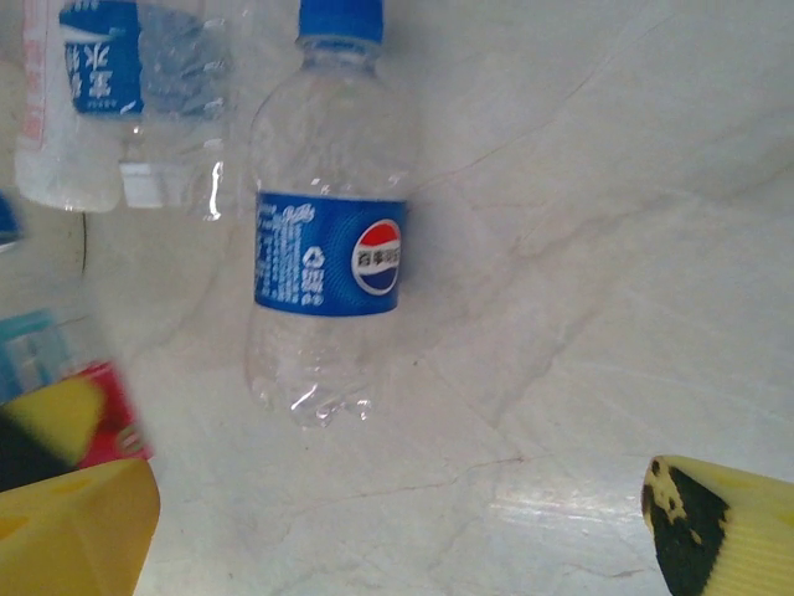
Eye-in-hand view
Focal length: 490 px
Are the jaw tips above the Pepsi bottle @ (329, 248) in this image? no
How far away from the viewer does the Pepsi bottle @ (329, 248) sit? 0.164 m
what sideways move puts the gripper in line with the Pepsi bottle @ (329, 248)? left by 0.023 m
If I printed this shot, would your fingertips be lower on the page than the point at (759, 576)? no
